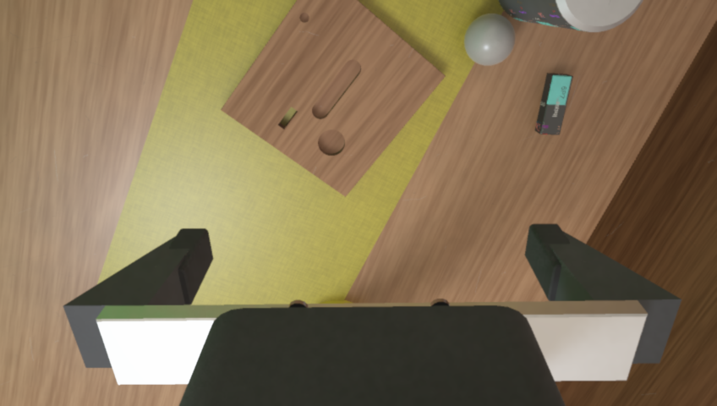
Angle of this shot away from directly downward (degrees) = 24
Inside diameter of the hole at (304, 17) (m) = 0.008
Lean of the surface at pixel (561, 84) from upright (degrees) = 90
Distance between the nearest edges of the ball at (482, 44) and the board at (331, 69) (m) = 0.026
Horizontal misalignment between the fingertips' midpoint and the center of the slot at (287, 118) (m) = 0.051
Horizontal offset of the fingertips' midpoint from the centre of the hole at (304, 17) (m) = 0.061
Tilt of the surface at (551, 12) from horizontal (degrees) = 90
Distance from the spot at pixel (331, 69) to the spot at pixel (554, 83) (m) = 0.206
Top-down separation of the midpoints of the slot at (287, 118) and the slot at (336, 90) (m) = 0.051
